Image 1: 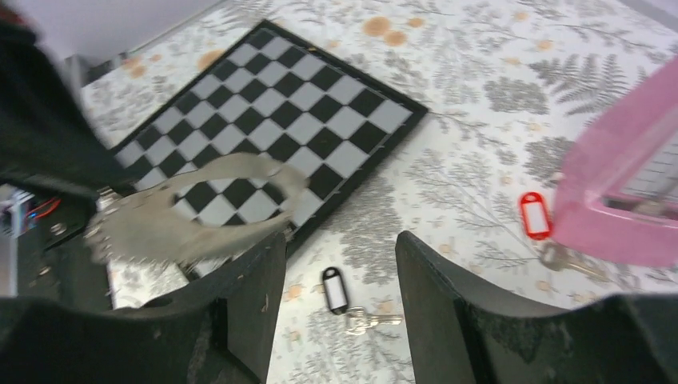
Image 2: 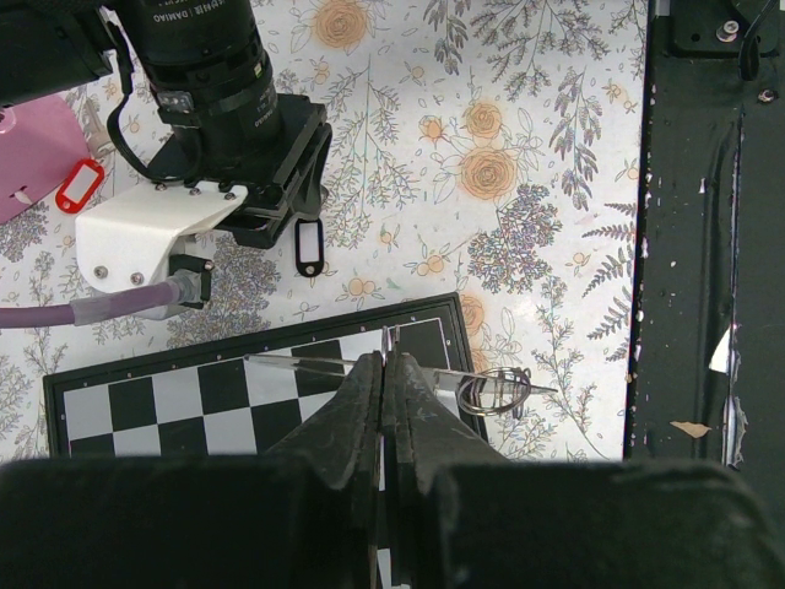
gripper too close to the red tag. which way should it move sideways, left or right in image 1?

left

